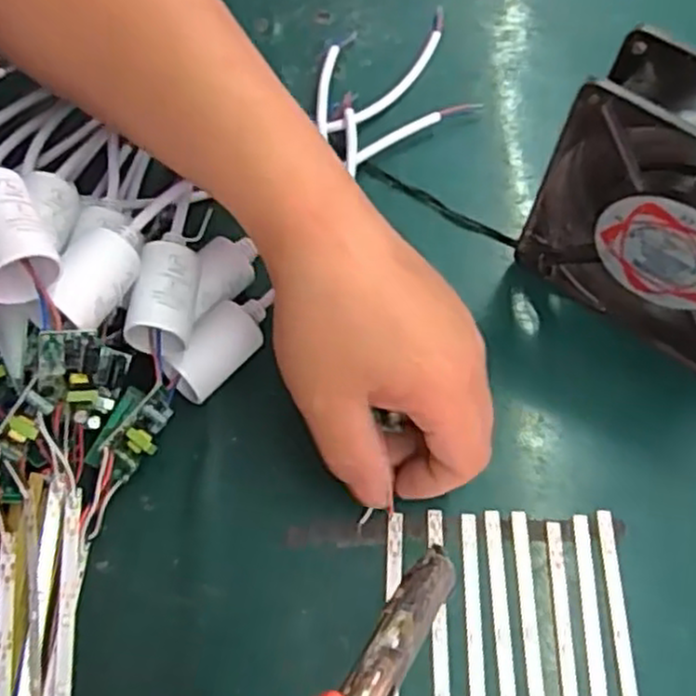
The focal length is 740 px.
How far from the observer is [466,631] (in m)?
0.303

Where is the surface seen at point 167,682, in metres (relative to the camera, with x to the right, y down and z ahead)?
(-0.073, 0.135, 0.289)

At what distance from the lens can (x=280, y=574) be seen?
30.9 cm

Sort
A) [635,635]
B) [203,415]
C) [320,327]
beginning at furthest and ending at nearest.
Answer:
[203,415] → [635,635] → [320,327]

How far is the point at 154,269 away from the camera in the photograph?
310 millimetres

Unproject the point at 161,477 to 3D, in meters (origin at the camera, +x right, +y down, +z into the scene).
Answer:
(-0.084, 0.059, 0.328)

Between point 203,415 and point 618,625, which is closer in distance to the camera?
point 618,625

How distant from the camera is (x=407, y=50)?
451 mm

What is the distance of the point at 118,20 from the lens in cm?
29.3

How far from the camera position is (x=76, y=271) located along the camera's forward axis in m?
0.283

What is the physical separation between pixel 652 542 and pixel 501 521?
0.065 meters

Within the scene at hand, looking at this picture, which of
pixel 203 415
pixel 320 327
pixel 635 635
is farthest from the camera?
pixel 203 415

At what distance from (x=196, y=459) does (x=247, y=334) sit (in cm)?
6.1

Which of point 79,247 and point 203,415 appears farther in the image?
point 203,415

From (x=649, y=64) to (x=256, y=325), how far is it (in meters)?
0.192

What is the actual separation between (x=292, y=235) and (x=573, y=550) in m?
0.179

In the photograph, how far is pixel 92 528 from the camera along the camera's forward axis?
12.25 inches

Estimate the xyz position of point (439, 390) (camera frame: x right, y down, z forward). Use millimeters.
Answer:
(33, 16, 272)

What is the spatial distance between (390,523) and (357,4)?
32.4 centimetres

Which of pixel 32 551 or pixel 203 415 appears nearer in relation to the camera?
pixel 32 551

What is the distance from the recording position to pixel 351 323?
0.272 meters

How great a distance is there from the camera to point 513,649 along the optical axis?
0.301 m

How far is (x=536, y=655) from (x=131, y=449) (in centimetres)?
19.0
